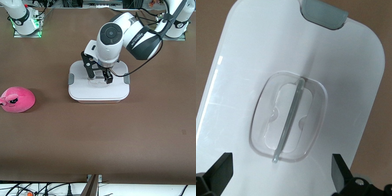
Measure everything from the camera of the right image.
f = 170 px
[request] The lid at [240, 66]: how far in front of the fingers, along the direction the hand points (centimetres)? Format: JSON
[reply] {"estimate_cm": 7.0}
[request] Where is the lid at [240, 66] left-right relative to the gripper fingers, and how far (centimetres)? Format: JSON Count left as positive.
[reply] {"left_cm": 6.2}
